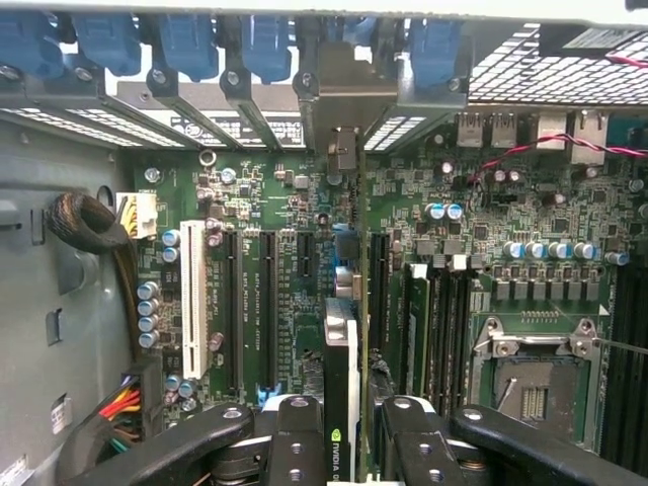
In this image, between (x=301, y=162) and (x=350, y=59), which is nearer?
(x=350, y=59)

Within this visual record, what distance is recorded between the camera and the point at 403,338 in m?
0.228

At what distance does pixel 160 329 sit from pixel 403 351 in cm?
13.9

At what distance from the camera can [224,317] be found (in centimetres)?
22.6

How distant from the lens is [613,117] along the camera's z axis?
0.194 m

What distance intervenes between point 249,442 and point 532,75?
153 millimetres

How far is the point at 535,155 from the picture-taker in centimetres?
21.4

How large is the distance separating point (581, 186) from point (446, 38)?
0.174 meters

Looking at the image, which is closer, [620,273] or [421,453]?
[421,453]

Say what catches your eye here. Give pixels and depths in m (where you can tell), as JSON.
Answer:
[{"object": "green motherboard", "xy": [506, 203], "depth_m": 0.217}, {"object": "gpu", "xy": [343, 349]}]

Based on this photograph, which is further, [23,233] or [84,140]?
[84,140]

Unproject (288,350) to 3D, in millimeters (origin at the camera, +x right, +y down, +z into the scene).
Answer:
(-20, 59, 230)

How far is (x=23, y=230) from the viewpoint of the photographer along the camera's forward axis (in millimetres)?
148

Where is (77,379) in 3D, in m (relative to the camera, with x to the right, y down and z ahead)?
(-0.113, 0.061, 0.182)

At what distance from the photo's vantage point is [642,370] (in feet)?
0.764

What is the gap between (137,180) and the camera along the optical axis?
218 millimetres

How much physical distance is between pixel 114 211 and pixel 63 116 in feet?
0.290

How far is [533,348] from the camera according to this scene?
0.230 metres
